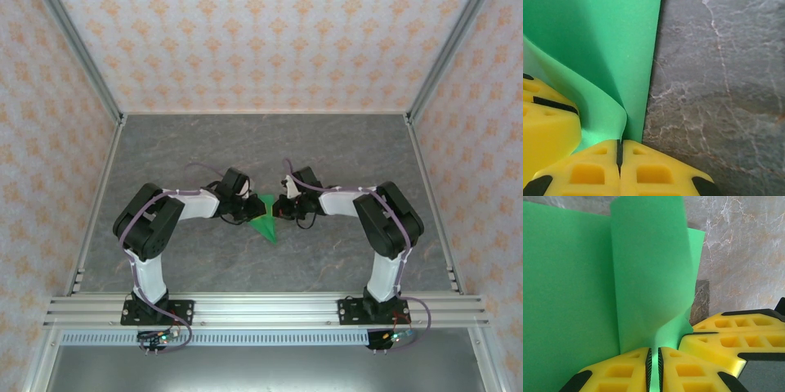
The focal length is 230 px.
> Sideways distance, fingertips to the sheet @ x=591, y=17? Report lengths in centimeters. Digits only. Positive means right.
-1.3
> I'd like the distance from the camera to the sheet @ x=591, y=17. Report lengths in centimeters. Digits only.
9.1
